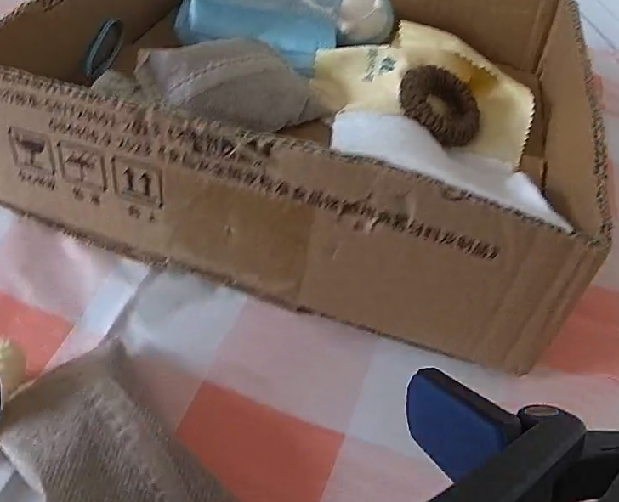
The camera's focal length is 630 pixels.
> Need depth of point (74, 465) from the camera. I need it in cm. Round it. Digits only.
17
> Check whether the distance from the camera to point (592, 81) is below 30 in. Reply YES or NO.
YES
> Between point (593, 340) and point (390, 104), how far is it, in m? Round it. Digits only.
0.15
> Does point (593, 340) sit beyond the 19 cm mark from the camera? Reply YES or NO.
YES
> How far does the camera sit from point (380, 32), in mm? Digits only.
349
